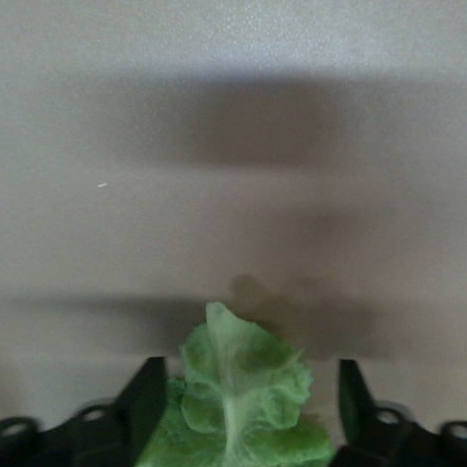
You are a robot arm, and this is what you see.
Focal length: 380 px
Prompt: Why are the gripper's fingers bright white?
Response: They aren't white; the gripper's fingers are black.

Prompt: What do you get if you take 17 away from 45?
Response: 45 minus 17 is 28.

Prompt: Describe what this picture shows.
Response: A crinkled green lettuce leaf sits between the two dark fingers of a gripper, with a plain greyish surface and soft shadows beyond it.

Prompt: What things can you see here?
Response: A green lettuce leaf, two black gripper fingers and a plain greyish surface with shadows on it.

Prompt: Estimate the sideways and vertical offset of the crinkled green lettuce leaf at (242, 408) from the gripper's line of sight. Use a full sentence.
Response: In the plane at right angles to the fingers, the tool must move to align with the crinkled green lettuce leaf at (242, 408) by 0.2 inches to the left and 0.7 inches down.

